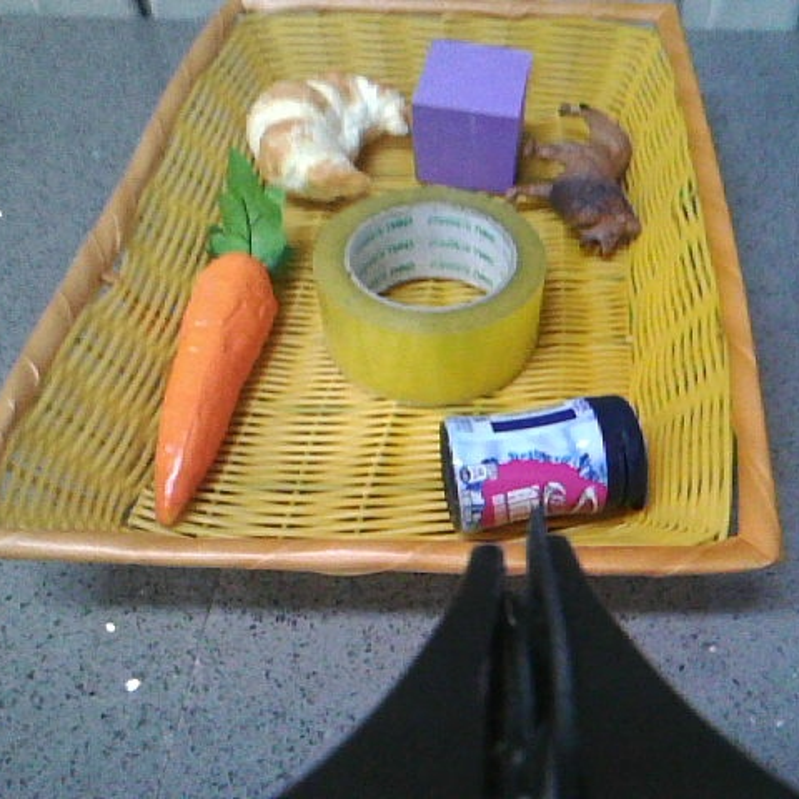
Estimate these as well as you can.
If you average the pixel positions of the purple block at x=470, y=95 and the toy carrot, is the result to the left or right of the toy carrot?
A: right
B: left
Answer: A
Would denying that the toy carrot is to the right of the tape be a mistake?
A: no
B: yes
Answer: A
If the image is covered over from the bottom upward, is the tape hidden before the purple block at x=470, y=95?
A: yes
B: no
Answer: A
